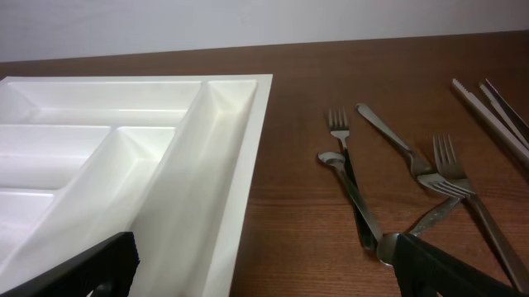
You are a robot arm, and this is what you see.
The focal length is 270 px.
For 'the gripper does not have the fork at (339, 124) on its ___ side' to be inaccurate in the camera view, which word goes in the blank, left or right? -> right
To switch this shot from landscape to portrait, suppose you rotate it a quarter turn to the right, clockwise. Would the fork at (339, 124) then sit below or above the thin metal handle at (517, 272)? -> above
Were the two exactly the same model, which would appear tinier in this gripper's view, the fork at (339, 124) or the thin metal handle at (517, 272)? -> the fork
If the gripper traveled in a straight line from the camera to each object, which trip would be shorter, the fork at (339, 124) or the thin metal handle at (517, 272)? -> the thin metal handle
